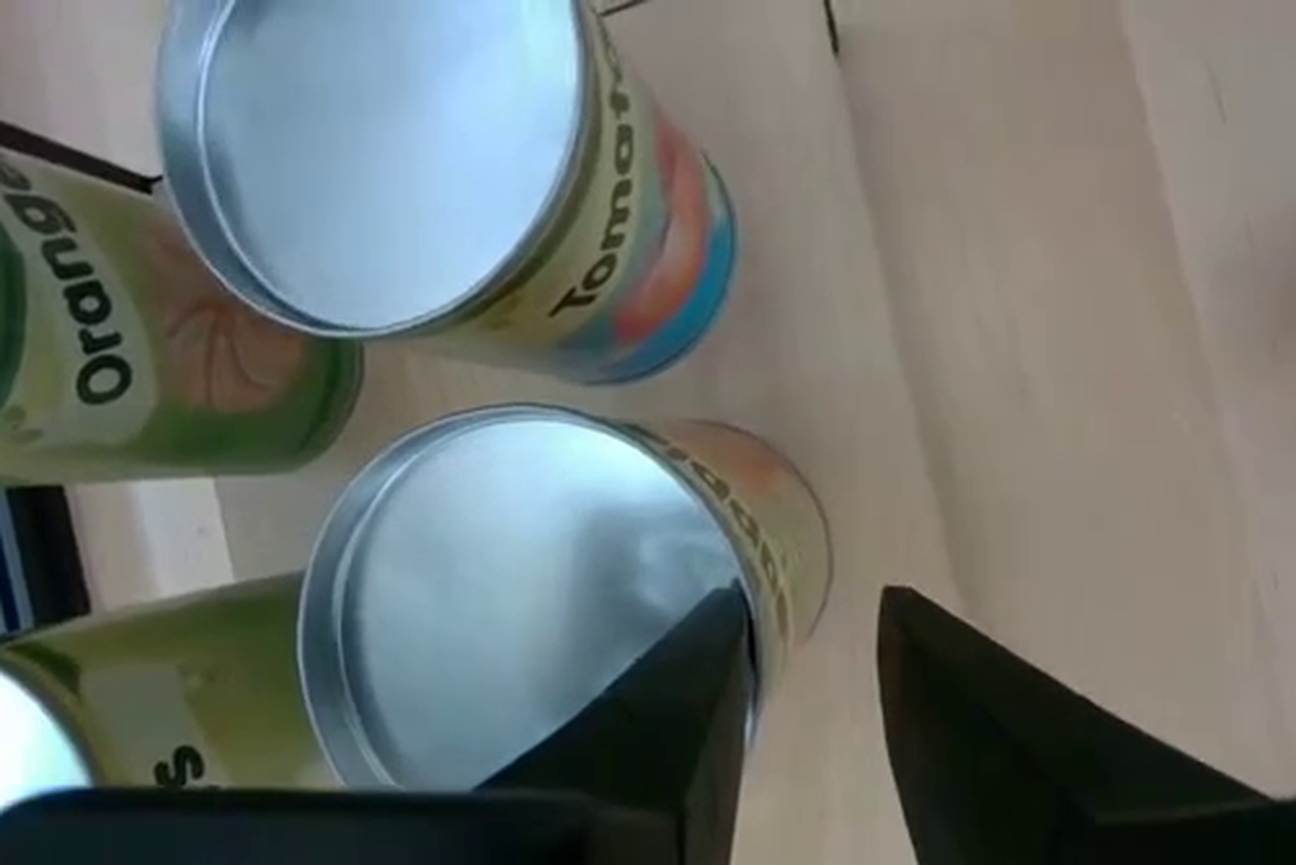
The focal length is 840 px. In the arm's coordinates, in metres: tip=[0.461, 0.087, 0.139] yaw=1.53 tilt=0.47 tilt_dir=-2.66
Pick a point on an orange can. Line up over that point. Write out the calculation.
Orange can: at (76, 362)
Spot straight below the gripper: (867, 575)
Error right in the image ≈ -0.131 m
Error up in the image ≈ 0.040 m
Image right, in the arm's axes = (cos(yaw), sin(yaw)) = (cos(1.53), sin(1.53)) = (0.041, 0.999)
Image up, in the arm's axes = (-sin(yaw), cos(yaw)) = (-0.999, 0.041)
Move = error right × image right + error up × image up = -0.131 × (0.041, 0.999) + 0.040 × (-0.999, 0.041) = (-0.045, -0.129) m
Goal = tip + move = (0.461, 0.087) + (-0.045, -0.129) = (0.416, -0.042) m
Distance to move = √((-0.045)² + (-0.129)²) = 0.137 m
Lined up before the move (within 0.02 m)? 0.137 ≥ 0.02, so no
